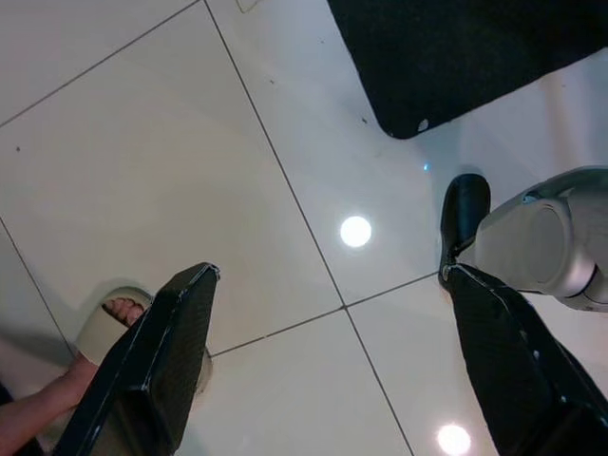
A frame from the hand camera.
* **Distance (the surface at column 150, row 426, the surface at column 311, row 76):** 61.8 cm
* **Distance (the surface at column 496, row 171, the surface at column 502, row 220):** 28.5 cm
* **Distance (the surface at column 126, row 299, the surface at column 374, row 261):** 45.2 cm
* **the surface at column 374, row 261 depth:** 65.7 cm
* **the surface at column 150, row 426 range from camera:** 7.0 cm
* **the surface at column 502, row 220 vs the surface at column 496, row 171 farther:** the surface at column 496, row 171
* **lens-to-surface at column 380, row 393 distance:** 69.7 cm
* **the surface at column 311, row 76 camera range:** 62.0 cm
